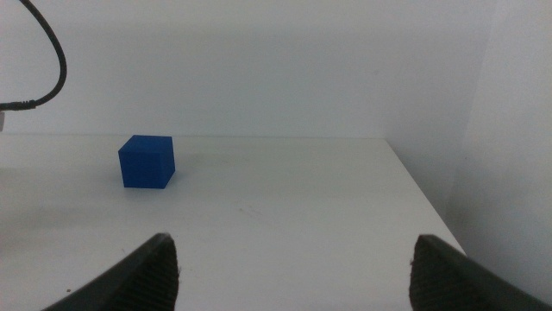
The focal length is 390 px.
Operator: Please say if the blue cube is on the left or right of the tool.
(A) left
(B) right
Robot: A
